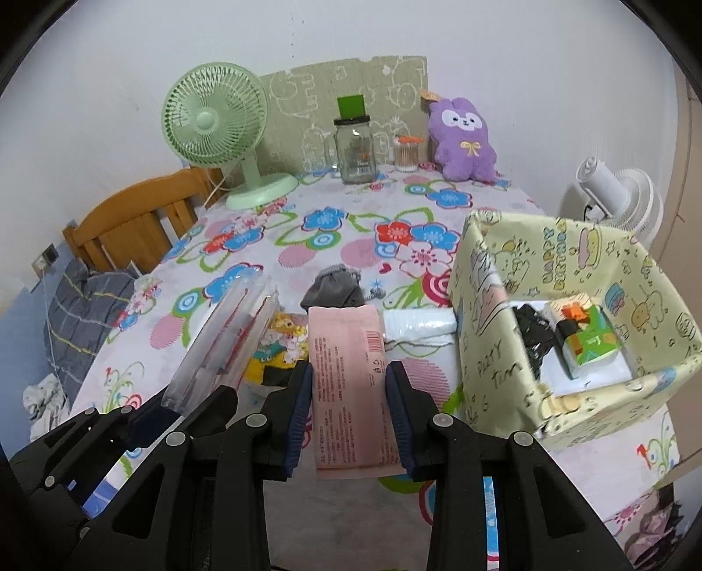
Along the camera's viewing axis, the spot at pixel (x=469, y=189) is 45 centimetres out.
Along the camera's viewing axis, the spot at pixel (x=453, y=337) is 22 centimetres out.
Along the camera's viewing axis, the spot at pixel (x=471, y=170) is 46 centimetres out.
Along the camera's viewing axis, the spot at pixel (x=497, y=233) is 18 centimetres out.
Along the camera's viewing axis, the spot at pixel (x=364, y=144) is 46 centimetres out.
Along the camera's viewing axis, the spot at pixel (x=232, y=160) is 44 centimetres out.
